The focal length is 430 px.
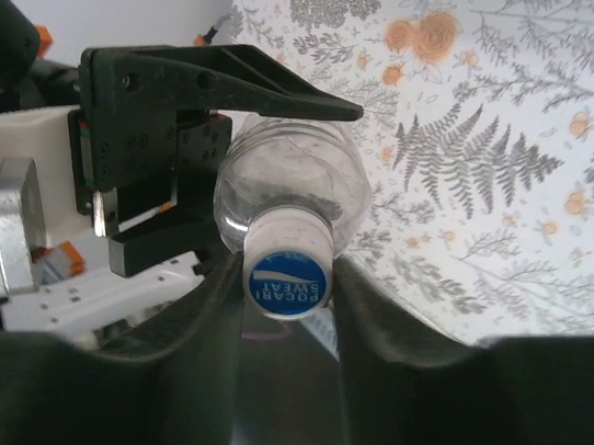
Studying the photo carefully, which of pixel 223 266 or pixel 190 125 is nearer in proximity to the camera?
pixel 223 266

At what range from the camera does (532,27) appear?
0.334 metres

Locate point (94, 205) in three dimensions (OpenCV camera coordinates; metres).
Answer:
(-0.095, -0.008, 0.200)

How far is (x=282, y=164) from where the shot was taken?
17.2 centimetres

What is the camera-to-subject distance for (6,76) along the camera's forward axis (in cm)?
20.9

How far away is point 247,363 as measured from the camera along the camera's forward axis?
27.09 inches

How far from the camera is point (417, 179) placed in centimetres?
43.2

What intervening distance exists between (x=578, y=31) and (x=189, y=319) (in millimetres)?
358

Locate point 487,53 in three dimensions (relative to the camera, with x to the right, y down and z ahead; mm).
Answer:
(163, -145, 363)

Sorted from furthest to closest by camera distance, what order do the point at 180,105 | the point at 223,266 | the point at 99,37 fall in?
the point at 99,37 → the point at 180,105 → the point at 223,266

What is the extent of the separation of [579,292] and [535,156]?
0.363ft

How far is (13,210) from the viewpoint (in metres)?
0.140

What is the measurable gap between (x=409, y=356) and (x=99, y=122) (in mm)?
161

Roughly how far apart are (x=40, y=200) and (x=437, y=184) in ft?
1.117

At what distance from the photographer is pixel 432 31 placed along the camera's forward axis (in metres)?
0.399

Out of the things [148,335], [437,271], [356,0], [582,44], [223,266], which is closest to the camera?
[148,335]

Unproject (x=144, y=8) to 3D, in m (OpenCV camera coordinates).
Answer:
(-0.228, -0.320, 0.627)

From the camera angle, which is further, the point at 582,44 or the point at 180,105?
the point at 582,44

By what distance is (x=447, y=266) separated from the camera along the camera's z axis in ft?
1.365

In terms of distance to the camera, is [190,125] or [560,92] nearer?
[190,125]

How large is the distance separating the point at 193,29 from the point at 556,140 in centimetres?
57.4

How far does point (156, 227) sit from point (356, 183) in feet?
0.321

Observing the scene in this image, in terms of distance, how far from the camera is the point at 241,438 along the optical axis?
1.861 ft
